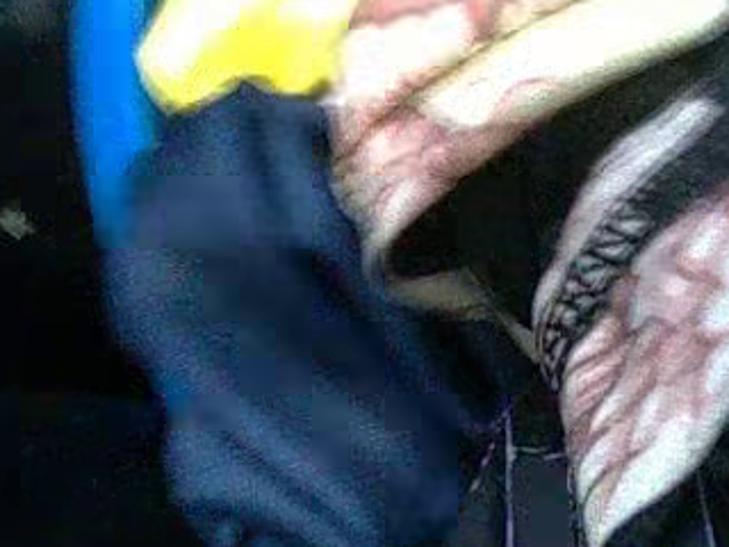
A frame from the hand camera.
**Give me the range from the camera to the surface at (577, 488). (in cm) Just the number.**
7.5

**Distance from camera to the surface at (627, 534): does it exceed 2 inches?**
yes

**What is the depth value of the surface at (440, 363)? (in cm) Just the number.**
11.4

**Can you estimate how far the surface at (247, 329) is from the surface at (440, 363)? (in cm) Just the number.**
2.4

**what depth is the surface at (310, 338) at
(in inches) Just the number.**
4.4

